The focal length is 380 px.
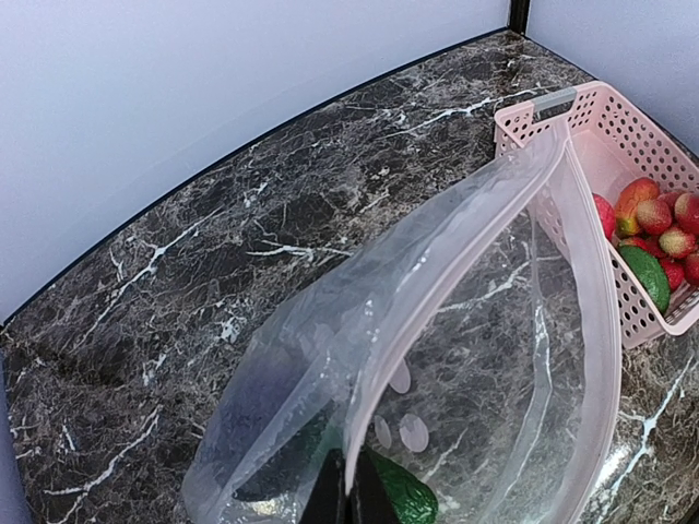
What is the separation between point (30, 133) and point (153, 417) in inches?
14.95

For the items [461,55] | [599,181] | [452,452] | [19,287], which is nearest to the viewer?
[452,452]

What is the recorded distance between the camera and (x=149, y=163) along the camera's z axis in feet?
1.574

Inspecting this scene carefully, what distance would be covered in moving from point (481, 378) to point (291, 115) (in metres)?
0.466

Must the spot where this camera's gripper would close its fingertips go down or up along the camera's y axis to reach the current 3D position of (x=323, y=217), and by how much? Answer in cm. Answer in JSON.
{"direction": "up", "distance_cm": 10.8}

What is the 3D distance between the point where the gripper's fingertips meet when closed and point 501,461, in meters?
0.265

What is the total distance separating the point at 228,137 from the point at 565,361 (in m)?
0.528

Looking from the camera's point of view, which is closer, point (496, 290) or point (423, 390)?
point (423, 390)

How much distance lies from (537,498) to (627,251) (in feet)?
0.798

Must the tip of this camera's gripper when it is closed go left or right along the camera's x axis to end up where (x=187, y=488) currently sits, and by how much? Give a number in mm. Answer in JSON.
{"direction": "left", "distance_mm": 155}

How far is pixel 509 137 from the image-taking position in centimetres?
35.7

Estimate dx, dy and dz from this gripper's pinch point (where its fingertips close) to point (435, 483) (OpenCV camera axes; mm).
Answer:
(80, 137, 188)

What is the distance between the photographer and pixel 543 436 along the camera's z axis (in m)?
0.284

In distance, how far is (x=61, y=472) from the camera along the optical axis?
325mm

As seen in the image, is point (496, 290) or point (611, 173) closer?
point (496, 290)

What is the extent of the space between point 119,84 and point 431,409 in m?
0.509

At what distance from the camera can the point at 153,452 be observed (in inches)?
12.99

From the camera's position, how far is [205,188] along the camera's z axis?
1.626 ft

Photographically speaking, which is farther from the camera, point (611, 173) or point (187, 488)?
point (611, 173)

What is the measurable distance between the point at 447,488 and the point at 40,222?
1.996 feet

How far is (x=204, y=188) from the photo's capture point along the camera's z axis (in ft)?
1.632

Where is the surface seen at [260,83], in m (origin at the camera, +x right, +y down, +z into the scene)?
(-0.115, -0.260, 0.491)

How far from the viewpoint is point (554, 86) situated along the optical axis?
50.0cm

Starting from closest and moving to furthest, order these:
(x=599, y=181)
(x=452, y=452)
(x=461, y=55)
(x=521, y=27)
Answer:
(x=452, y=452), (x=599, y=181), (x=461, y=55), (x=521, y=27)

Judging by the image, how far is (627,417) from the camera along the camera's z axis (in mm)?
268

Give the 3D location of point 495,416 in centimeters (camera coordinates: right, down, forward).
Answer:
(14.1, 13.9, 30.2)

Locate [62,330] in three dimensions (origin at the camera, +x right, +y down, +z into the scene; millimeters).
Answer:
(-393, 94, 424)
